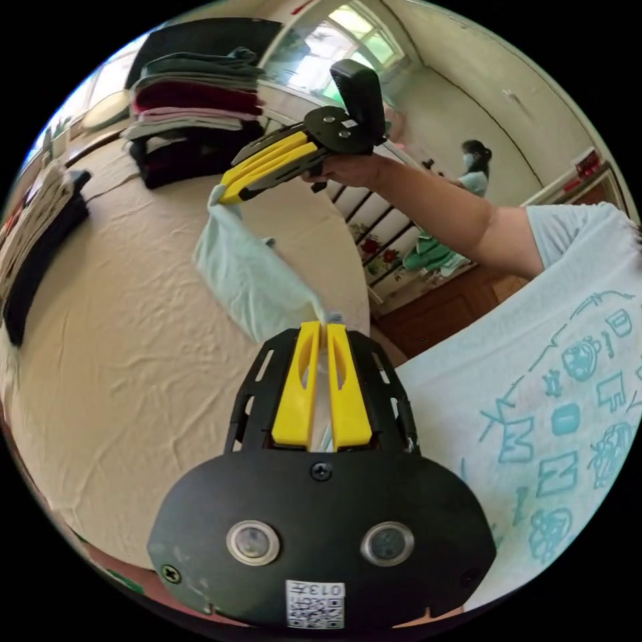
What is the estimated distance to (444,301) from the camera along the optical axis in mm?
1033

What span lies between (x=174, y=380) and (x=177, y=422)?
2.36 inches

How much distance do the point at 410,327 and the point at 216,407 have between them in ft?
4.540

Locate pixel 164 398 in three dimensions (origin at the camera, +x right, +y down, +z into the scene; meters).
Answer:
(-0.224, 0.102, 0.196)

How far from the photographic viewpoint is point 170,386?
0.678 feet

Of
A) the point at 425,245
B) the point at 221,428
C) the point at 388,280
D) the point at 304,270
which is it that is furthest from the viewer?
the point at 388,280

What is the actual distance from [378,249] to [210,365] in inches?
37.74

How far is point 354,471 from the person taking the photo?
45 mm

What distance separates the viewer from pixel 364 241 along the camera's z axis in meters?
0.950

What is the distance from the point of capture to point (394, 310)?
1.296 metres

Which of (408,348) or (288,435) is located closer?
(288,435)

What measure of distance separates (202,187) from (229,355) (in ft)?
1.387

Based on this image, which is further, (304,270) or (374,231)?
(374,231)

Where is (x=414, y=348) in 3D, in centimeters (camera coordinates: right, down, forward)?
(77.4, 18.8, 148.8)

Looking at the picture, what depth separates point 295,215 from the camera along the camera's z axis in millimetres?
440

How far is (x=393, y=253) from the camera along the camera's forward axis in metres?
0.909

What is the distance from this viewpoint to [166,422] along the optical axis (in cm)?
18.7

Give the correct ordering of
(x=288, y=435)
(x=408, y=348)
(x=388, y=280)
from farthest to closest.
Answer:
(x=408, y=348) > (x=388, y=280) > (x=288, y=435)

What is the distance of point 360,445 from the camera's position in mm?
61

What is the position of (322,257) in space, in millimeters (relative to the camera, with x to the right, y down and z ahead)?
(-3, -167, 434)

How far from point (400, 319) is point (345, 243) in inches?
39.47

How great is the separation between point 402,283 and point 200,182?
103.4 centimetres

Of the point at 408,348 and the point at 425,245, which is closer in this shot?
the point at 425,245
